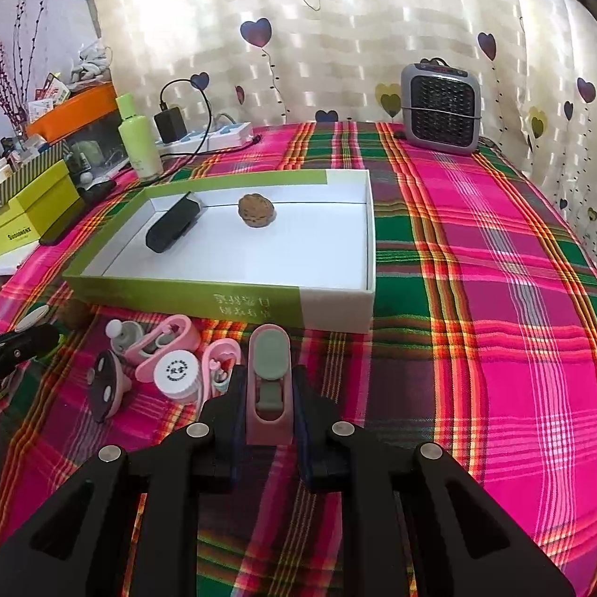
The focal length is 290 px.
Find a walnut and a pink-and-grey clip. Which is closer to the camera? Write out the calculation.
Walnut: at (258, 211), depth ≈ 23.2 cm
Pink-and-grey clip: at (268, 376), depth ≈ 10.8 cm
Comparison: 10.8 < 23.2
Closer to the camera: pink-and-grey clip
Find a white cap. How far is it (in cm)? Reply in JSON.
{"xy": [175, 376], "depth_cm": 14.3}
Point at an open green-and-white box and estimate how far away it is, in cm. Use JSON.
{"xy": [333, 306], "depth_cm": 14.6}
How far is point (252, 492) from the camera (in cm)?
11.2
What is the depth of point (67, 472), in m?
0.12
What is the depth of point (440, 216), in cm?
21.9
